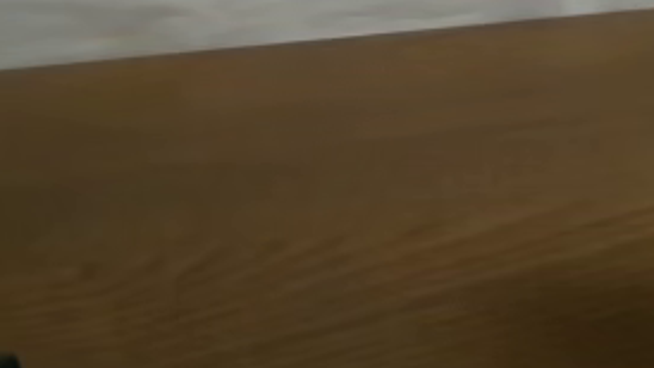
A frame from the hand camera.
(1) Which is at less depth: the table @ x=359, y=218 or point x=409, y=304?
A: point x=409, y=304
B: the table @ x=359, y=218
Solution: A
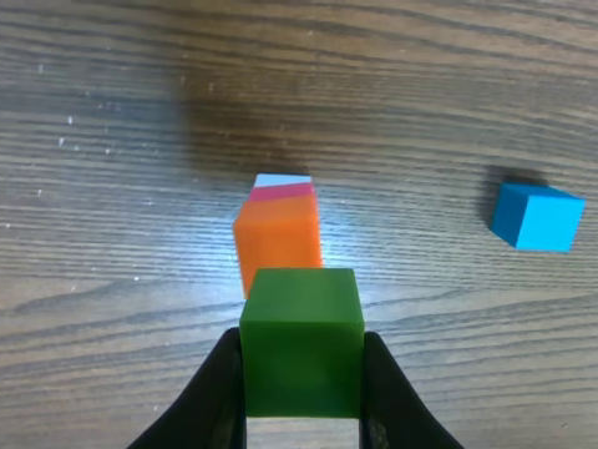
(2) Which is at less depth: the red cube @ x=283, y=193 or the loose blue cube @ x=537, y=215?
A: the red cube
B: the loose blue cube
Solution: A
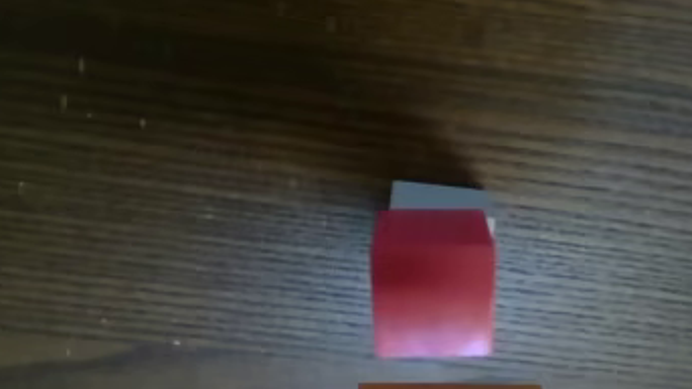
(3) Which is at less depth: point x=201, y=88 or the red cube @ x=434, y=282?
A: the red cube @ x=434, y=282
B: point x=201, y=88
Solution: A
